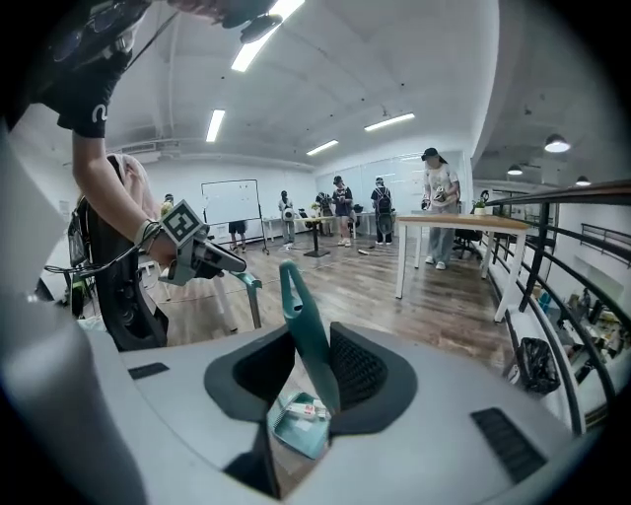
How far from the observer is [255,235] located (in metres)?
4.695

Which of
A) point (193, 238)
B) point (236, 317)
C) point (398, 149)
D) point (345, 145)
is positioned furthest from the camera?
point (345, 145)

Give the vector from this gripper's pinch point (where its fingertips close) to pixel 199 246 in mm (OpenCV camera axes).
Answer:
(-230, -62, 157)

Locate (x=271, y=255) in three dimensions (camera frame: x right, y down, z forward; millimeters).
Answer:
(-929, 125, 3173)

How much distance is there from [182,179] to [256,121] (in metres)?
2.677

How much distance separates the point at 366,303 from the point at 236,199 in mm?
3224

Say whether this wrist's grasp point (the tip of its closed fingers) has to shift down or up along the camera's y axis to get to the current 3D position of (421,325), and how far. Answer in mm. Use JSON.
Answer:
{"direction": "down", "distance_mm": 503}

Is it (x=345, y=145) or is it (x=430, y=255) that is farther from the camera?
(x=345, y=145)

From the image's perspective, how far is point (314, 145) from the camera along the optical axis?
498.4 centimetres

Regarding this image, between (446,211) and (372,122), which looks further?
(372,122)

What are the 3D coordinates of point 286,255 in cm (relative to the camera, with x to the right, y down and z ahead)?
(-58.0, 11.9, 306.7)

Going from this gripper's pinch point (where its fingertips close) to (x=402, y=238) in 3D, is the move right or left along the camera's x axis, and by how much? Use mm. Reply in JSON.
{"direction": "right", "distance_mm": 737}

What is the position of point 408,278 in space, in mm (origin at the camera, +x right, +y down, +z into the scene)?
(1129, 340, 1591)

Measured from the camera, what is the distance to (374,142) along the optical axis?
12.879 ft

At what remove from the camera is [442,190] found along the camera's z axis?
1534mm

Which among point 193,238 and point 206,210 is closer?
point 193,238

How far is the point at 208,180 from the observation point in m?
3.666

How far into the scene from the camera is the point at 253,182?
3112 millimetres

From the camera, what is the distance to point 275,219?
4.914 meters

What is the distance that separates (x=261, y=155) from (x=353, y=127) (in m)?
3.066

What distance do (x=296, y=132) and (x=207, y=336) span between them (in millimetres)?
5737

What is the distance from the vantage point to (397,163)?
3649mm

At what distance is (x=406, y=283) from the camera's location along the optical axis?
59.00 inches

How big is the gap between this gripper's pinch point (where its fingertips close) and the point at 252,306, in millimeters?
264

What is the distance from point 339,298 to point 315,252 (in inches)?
70.64

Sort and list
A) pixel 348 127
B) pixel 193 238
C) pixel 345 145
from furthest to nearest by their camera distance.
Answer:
pixel 345 145 > pixel 348 127 > pixel 193 238

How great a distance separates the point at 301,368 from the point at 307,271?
4.817 ft
